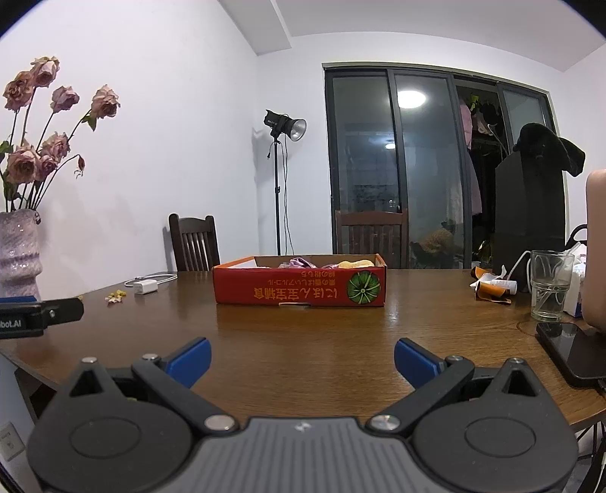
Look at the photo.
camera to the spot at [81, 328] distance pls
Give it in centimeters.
~38 cm
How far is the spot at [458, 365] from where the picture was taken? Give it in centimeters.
~8 cm
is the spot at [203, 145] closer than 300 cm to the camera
yes
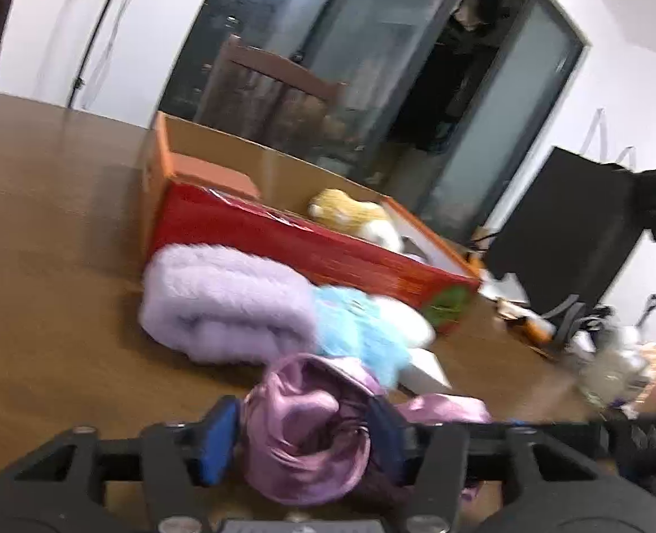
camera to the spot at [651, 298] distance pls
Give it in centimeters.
~193 cm
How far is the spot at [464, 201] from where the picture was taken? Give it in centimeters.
~281 cm
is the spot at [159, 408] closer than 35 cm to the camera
yes
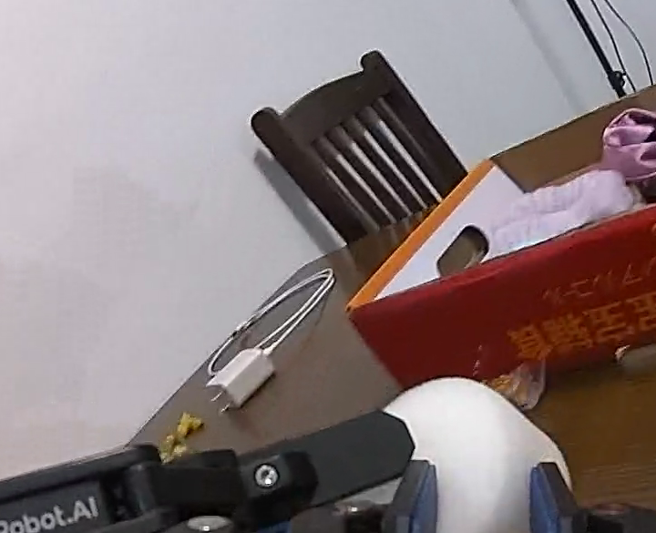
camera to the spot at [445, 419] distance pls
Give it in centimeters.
~15 cm
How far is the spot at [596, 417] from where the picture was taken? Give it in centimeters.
~27 cm
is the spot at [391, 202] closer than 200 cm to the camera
yes
